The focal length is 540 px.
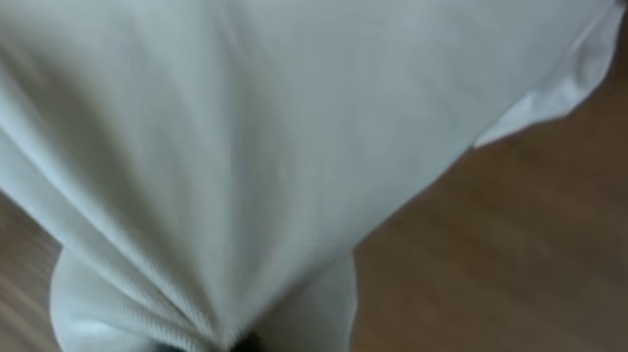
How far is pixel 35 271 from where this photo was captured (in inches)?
16.31

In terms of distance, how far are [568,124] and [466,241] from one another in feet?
0.26

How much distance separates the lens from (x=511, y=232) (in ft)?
1.03

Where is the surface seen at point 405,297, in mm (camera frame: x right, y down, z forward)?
(52, 72, 335)

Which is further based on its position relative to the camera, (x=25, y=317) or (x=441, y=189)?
(x=25, y=317)

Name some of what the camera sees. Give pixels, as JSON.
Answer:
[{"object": "fabric", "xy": [231, 75]}]

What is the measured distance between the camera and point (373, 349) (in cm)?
34.5

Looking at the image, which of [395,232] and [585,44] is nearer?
[585,44]

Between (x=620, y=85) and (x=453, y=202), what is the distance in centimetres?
9.8

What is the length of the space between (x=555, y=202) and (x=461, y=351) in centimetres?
9.9

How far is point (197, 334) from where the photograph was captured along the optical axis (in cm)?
9.2

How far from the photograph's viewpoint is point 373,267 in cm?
33.7

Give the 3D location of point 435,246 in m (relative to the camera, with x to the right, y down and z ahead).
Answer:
(0.067, 0.040, 0.325)

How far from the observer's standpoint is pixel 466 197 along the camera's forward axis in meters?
0.32

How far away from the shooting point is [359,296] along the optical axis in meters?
0.34

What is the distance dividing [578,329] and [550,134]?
104mm

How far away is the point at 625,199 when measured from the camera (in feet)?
0.97

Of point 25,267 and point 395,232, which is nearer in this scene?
point 395,232
